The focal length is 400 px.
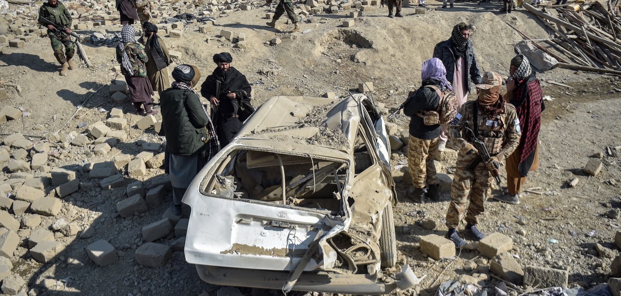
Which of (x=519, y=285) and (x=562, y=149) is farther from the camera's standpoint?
(x=562, y=149)

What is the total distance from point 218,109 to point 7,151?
3923 mm

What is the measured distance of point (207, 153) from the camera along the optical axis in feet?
15.2

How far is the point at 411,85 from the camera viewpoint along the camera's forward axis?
902cm

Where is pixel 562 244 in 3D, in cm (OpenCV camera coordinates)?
(257, 98, 407)

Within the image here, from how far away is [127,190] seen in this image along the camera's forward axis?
518 centimetres

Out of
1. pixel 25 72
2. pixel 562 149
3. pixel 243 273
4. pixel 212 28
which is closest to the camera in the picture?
pixel 243 273

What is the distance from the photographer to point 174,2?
14852mm

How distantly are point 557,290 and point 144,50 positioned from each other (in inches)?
270

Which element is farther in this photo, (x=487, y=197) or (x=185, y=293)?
(x=487, y=197)

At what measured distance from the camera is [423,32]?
1042cm

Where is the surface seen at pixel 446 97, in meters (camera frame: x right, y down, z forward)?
(1.47, -0.54, 4.31)

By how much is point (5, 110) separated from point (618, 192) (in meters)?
9.88

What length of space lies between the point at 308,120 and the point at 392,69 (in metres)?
5.83

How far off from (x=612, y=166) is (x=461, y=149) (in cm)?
324

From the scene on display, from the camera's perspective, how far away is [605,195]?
4898 mm

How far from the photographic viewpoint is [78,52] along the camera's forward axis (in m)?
8.80

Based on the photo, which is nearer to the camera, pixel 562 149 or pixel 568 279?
pixel 568 279

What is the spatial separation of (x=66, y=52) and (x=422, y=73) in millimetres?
7484

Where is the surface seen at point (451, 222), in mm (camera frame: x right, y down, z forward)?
(1432, 756, 4062)

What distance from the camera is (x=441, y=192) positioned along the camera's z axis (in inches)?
201

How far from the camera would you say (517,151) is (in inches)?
179

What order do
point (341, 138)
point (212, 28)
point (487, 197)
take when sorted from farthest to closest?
point (212, 28)
point (487, 197)
point (341, 138)
